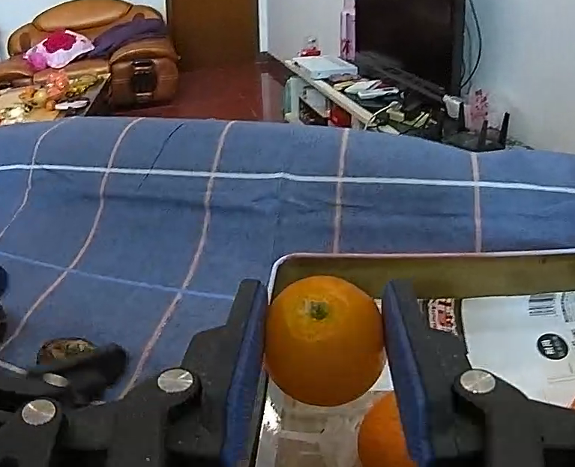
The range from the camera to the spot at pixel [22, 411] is 72 millimeters.
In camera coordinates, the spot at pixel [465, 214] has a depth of 273 millimeters.
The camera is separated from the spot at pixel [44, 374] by 140 millimeters.
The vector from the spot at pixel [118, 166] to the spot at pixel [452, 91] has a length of 1343 millimeters.
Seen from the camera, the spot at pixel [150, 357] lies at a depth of 231 millimeters.
